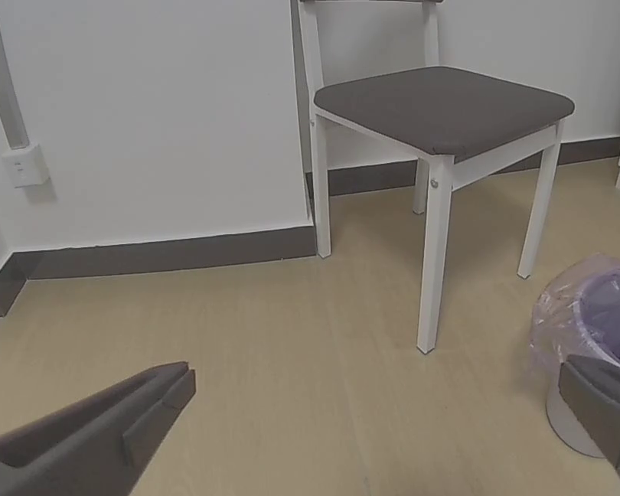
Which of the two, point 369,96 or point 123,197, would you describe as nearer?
point 369,96

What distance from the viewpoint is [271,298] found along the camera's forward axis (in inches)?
35.58

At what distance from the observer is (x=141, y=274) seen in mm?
998

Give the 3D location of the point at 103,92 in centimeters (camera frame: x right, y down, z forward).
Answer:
(-43.4, -30.2, 73.7)

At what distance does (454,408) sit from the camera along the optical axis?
0.64m

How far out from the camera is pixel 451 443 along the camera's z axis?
59.2 cm

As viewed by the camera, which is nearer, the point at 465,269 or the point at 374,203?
the point at 465,269

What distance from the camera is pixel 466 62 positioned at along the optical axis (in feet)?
3.36

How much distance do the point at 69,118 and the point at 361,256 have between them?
74.5 centimetres

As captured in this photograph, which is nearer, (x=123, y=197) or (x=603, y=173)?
(x=123, y=197)

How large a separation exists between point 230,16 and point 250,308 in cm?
60.4

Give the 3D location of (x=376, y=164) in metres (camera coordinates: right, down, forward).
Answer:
(0.205, -0.254, 1.192)

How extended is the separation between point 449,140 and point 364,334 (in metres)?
0.45

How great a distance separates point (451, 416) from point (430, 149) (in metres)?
0.45

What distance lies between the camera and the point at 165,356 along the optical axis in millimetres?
789

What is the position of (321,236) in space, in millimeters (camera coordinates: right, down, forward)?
(26, -28, 965)

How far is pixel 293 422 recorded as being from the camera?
26.01 inches

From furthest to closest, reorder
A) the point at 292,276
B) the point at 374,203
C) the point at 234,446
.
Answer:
the point at 374,203 → the point at 292,276 → the point at 234,446

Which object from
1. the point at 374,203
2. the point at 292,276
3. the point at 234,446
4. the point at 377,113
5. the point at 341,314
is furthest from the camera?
the point at 374,203

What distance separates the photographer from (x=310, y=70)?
727mm

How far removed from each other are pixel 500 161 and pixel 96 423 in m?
0.63

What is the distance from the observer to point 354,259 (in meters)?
0.98

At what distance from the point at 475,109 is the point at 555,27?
0.79 meters
